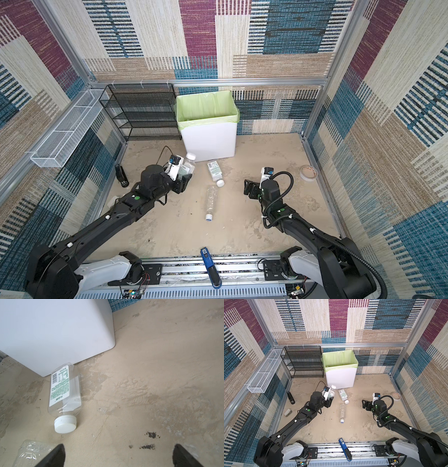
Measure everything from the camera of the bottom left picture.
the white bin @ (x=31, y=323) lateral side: left
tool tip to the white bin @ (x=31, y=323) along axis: 23.4 centimeters
